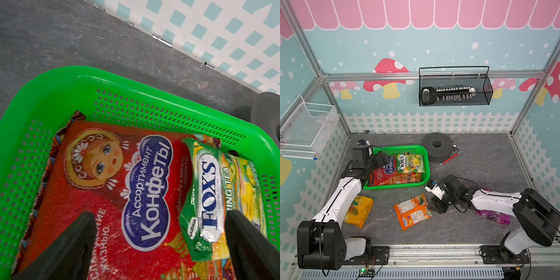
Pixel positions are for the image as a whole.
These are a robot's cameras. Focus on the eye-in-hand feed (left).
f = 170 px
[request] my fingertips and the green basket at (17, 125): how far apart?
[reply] 154 mm
